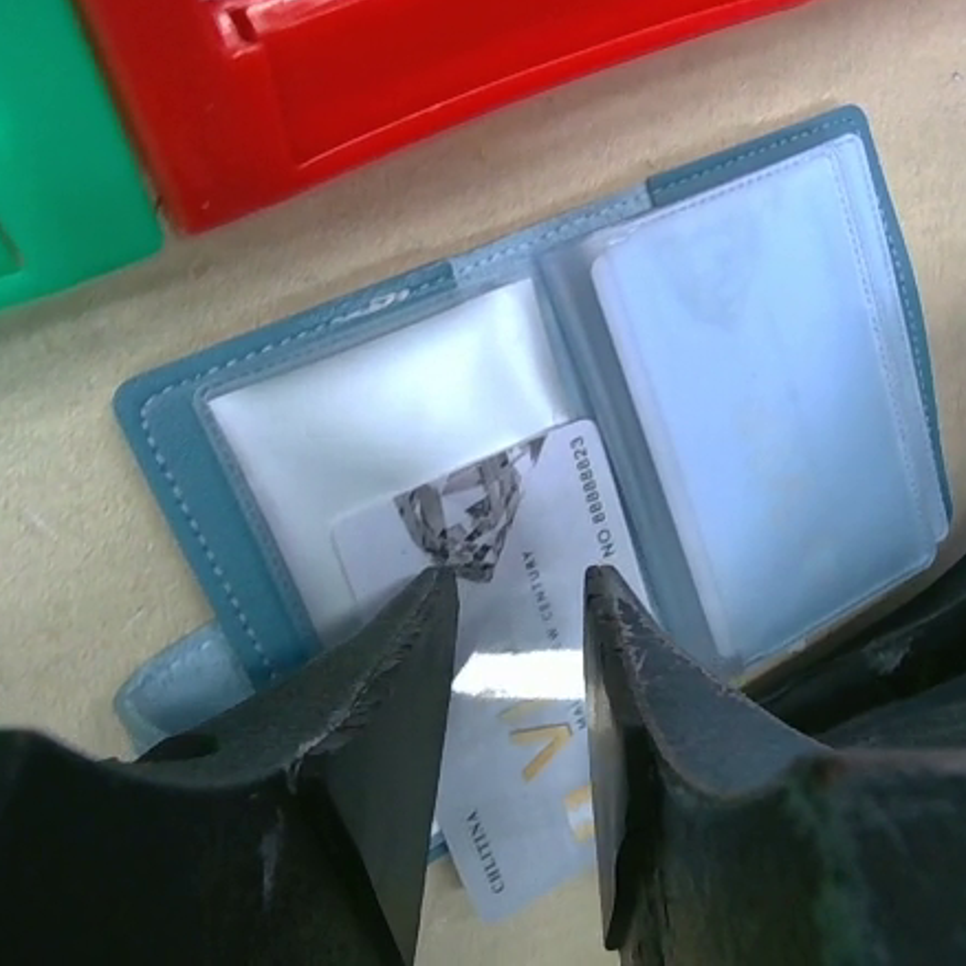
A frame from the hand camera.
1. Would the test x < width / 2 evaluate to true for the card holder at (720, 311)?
No
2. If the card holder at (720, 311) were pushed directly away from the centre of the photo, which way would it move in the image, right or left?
Right
